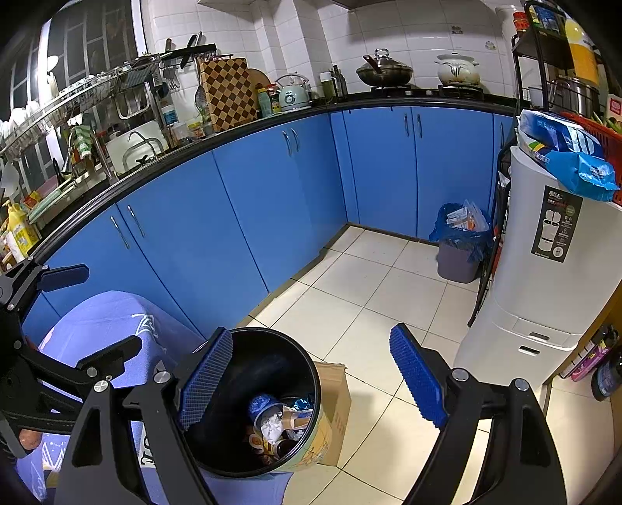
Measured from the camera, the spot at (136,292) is 24.2 in away.
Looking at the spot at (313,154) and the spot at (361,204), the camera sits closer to the spot at (313,154).
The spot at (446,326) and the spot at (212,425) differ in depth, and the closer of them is the spot at (212,425).
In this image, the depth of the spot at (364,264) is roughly 47.9 in.
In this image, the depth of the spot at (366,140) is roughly 42.0 in.
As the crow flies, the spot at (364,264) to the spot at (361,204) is 14.8 in.
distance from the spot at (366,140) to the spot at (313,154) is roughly 11.0 in
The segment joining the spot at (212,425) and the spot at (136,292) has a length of 20.4 in.
